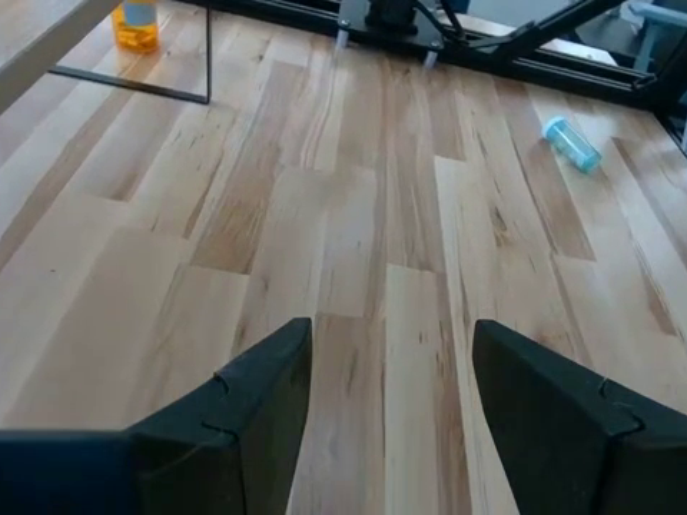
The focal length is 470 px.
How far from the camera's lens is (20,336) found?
0.24m

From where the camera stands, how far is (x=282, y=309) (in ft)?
0.93

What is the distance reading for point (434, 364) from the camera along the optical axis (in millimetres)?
278

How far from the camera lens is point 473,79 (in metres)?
0.55

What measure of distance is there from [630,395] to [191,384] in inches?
8.66

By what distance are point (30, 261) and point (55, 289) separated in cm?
2.7

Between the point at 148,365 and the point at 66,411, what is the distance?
0.04 meters

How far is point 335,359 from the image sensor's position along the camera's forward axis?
0.27 metres

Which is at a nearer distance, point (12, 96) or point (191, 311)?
point (12, 96)

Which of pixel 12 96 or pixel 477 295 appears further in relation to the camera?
pixel 477 295

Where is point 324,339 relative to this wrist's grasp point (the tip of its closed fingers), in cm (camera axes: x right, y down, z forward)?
(-2.5, 2.9, 16.6)

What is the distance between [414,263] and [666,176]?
0.35 m

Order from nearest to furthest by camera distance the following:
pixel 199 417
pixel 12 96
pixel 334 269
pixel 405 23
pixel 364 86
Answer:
pixel 199 417 < pixel 12 96 < pixel 334 269 < pixel 364 86 < pixel 405 23

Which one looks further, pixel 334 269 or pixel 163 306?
pixel 334 269

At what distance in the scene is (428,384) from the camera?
0.881 ft

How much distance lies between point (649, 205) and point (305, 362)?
0.47 meters

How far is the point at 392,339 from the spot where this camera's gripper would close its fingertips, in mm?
178

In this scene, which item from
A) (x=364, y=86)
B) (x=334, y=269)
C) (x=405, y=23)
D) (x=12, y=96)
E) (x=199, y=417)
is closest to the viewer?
(x=199, y=417)

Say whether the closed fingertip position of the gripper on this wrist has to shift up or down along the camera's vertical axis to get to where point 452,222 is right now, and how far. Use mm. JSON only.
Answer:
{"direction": "up", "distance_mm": 48}

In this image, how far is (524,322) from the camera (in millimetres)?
311

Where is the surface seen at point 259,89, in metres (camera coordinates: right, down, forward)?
(-0.079, -0.159, 0.443)

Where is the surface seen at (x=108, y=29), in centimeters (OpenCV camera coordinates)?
(-23.1, -22.4, 46.2)

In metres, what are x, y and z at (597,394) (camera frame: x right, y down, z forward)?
(0.039, 0.021, 0.068)

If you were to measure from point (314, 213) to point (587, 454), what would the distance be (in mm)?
292

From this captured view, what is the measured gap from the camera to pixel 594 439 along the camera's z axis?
62 mm

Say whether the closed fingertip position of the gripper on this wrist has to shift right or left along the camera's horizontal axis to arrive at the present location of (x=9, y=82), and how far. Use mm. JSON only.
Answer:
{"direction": "left", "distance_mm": 120}

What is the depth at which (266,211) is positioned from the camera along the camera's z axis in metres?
0.34
